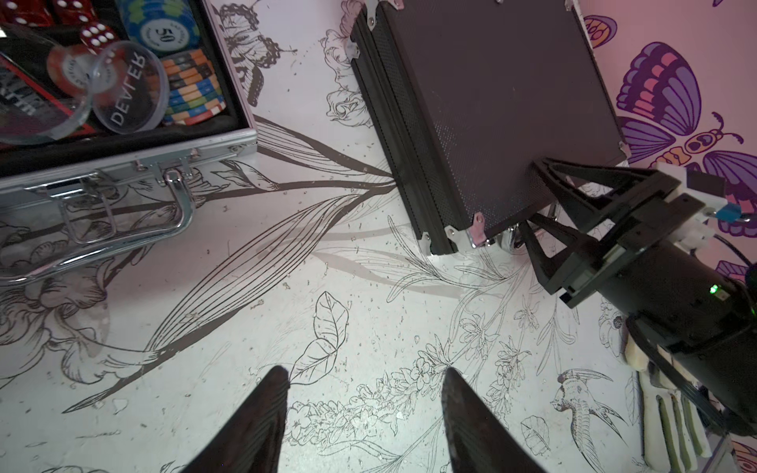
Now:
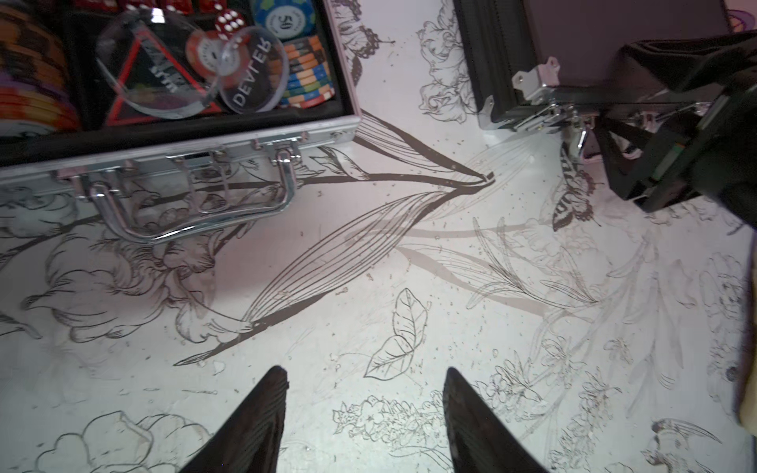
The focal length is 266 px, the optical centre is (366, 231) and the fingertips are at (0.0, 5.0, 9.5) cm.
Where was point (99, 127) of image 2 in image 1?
out of view
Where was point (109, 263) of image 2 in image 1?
out of view
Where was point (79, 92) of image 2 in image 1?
out of view
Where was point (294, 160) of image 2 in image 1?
[189, 178]
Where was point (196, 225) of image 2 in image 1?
[77, 258]
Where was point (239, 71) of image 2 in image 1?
[116, 87]
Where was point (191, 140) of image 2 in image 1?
[57, 167]
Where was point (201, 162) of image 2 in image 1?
[72, 190]
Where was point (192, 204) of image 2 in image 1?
[70, 236]
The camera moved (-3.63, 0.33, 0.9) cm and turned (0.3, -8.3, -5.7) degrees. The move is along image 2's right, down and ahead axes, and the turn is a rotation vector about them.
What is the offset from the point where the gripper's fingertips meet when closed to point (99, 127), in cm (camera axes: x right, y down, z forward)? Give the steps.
Match in image 1: out of view, so can't triangulate
Estimated depth ≈ 14.9 cm
Right of the camera ≈ -15.0 cm
Down from the camera ≈ -5.5 cm
Offset = (right, down, depth) − fingertips = (-15.0, -5.5, 14.9) − (0.0, 5.0, 9.5) = (-15.0, -10.5, 5.4) cm
If I closed now, would that point be between the fingertips? no
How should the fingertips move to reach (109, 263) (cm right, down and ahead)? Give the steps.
Match in image 1: out of view, so can't triangulate
Estimated depth ≈ 15.3 cm
Right of the camera = (x − centre x) × depth ÷ focal length = (109 − 366) × 15.3 ÷ 266 = -14.8 cm
Down from the camera = (y − centre y) × depth ÷ focal length = (263 − 231) × 15.3 ÷ 266 = 1.8 cm
Offset = (right, down, depth) − fingertips = (-14.8, 1.8, 15.3) − (0.0, 5.0, 9.5) = (-14.8, -3.2, 5.8) cm
If I closed now, would that point be between the fingertips? no
